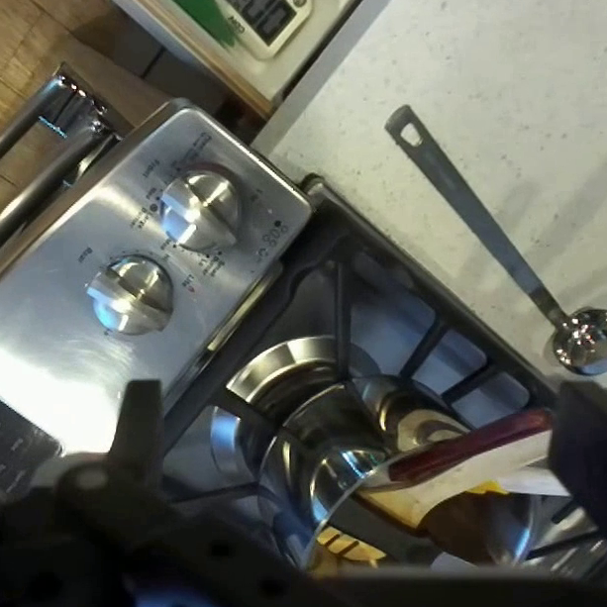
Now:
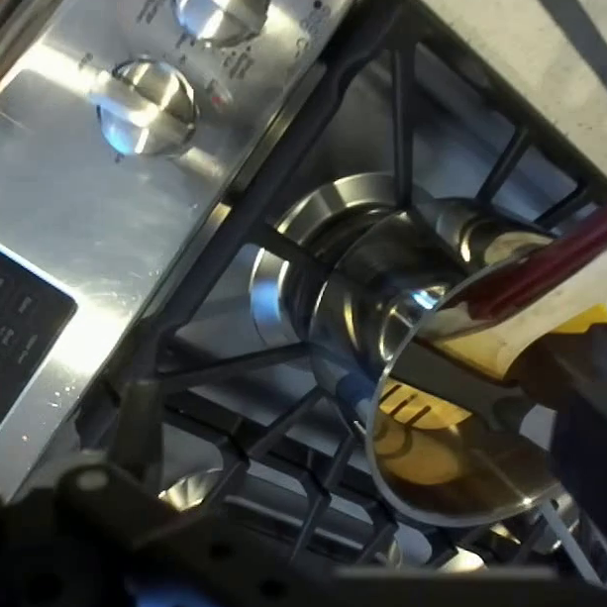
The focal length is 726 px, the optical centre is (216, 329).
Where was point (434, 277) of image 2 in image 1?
[358, 440]
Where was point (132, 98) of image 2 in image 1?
[116, 290]
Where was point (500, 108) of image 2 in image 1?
[424, 298]
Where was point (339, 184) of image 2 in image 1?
[291, 344]
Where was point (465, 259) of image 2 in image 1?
[383, 428]
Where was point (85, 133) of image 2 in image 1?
[81, 309]
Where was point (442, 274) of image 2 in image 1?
[364, 438]
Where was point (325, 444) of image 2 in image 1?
hidden
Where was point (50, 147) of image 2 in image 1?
[51, 319]
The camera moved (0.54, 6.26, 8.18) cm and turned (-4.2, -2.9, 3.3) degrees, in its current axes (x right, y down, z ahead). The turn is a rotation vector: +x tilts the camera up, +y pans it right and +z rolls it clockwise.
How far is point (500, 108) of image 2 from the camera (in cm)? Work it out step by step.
Match in image 1: (424, 298)
Lens distortion: small
With the camera's turn undone = (424, 298) rotated by (4.2, 2.9, -3.3) degrees = (462, 230)
Disparity in y = 230 - 108 = 122 px
Pixels from centre = 230 - 329 = -99 px
Depth = (focal length × move down - pixels from centre × move ahead) / disparity = (726 × 6.26 - (-99) × 8.18) / 122 = (4544.76 - (-809.82)) / 122 = 5354.58 / 122 = 43.9 cm
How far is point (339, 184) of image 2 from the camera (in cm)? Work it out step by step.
Match in image 1: (291, 344)
Lens distortion: small
With the camera's turn undone = (291, 344) rotated by (4.2, 2.9, -3.3) degrees = (328, 285)
Disparity in y = 285 - 184 = 101 px
Pixels from centre = 285 - 329 = -44 px
Depth = (focal length × move down - pixels from centre × move ahead) / disparity = (726 × 6.26 - (-44) × 8.18) / 101 = (4544.76 - (-359.92)) / 101 = 4904.68 / 101 = 48.6 cm
